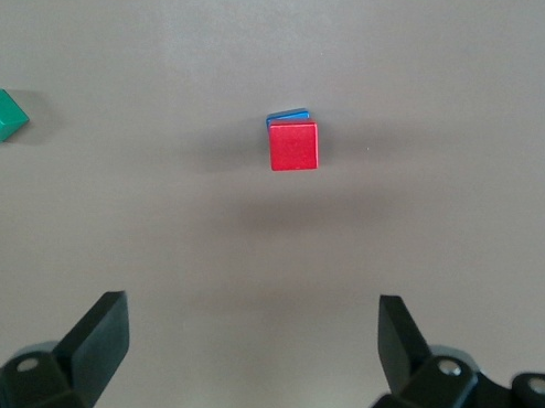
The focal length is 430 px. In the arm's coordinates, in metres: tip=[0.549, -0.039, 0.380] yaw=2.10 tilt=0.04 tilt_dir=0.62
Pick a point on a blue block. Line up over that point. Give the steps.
Blue block: pixel (300, 113)
Going straight down, the gripper lands at: (271, 162)
Offset right in the image ≈ 0.034 m
Offset up in the image ≈ 0.048 m
Image right, in the arm's axes = (cos(yaw), sin(yaw)) = (cos(2.10), sin(2.10)) = (-0.505, 0.863)
Image up, in the arm's axes = (-sin(yaw), cos(yaw)) = (-0.863, -0.505)
Move = offset right × image right + offset up × image up = 0.034 × (-0.505, 0.863) + 0.048 × (-0.863, -0.505) = (-0.059, 0.005) m
Target = tip + move = (0.549, -0.039) + (-0.059, 0.005) = (0.490, -0.034) m
Distance to move = √((-0.059)² + 0.005²) = 0.059 m
Lined up to begin with (within 0.02 m)? 0.059 ≥ 0.02, so no
